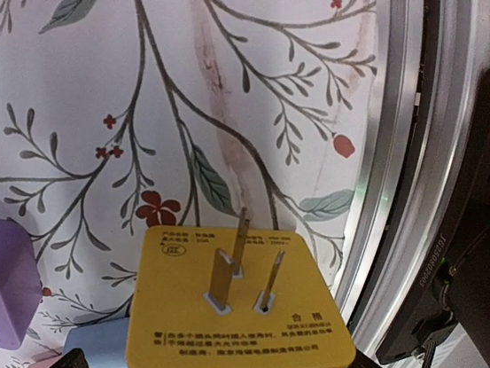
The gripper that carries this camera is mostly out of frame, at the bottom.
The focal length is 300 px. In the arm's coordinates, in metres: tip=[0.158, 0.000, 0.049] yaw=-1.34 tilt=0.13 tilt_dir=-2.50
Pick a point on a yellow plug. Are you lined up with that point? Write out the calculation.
Yellow plug: pixel (237, 328)
Where the gripper would land: (211, 367)
Error right in the picture ≈ 0.007 m
Error up in the picture ≈ 0.029 m
Picture right, in the arm's axes = (cos(yaw), sin(yaw)) = (cos(-1.34), sin(-1.34)) = (0.229, -0.973)
Picture up, in the arm's axes = (-sin(yaw), cos(yaw)) = (0.973, 0.229)
Move = error right × picture right + error up × picture up = 0.007 × (0.229, -0.973) + 0.029 × (0.973, 0.229) = (0.030, 0.000) m
Target = tip + move = (0.158, 0.000) + (0.030, 0.000) = (0.188, 0.000) m
Length of the move = √(0.030² + 0.000²) = 0.030 m
Lined up (within 0.02 m)? 0.030 ≥ 0.02, so no
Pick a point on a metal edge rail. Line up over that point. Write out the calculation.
Metal edge rail: pixel (397, 133)
Where the gripper would land: (211, 367)
Error right in the picture ≈ 0.085 m
Error up in the picture ≈ 0.062 m
Picture right, in the arm's axes = (cos(yaw), sin(yaw)) = (cos(-1.34), sin(-1.34)) = (0.229, -0.973)
Picture up, in the arm's axes = (-sin(yaw), cos(yaw)) = (0.973, 0.229)
Move = error right × picture right + error up × picture up = 0.085 × (0.229, -0.973) + 0.062 × (0.973, 0.229) = (0.080, -0.069) m
Target = tip + move = (0.158, 0.000) + (0.080, -0.069) = (0.238, -0.069) m
Length of the move = √(0.080² + (-0.069)²) = 0.106 m
Lined up before the move (within 0.02 m)? 0.106 ≥ 0.02, so no
